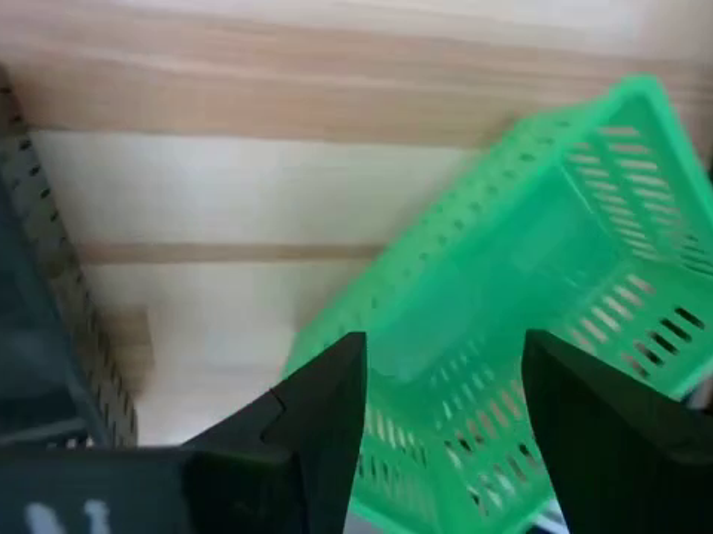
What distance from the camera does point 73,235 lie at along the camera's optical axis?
0.17 m

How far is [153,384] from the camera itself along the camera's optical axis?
197 millimetres

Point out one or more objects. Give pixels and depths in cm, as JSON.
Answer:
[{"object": "green basket", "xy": [544, 252], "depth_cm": 21.2}]

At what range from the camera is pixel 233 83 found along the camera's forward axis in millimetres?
162

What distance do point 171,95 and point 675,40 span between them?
198mm

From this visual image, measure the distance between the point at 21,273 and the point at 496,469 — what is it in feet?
0.62

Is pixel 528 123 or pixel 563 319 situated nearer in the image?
pixel 528 123

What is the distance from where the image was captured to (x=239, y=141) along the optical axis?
0.17 meters

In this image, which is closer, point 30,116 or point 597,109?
point 597,109

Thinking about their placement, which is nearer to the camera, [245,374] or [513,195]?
[513,195]

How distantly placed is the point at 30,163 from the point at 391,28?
4.77 inches

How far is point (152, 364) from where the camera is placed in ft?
0.64

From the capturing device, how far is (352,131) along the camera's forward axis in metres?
0.18

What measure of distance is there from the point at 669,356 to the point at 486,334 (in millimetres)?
78

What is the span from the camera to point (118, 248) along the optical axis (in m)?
0.17

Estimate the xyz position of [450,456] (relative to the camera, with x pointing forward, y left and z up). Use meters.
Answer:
(0.222, -0.045, -0.089)

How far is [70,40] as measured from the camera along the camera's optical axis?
150mm

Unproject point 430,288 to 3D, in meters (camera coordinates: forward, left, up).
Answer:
(0.207, -0.032, -0.009)
